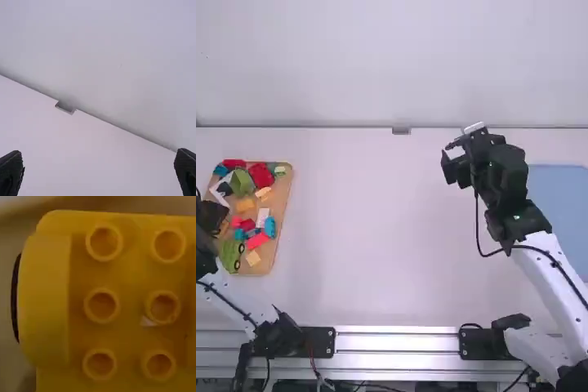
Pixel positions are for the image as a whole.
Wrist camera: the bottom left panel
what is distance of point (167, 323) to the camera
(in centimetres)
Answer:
6.9
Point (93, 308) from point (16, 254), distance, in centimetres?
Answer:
3.8
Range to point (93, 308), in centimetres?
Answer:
6.9
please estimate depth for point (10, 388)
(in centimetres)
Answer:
10.0
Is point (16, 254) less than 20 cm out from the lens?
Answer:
Yes.
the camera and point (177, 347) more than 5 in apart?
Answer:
No.
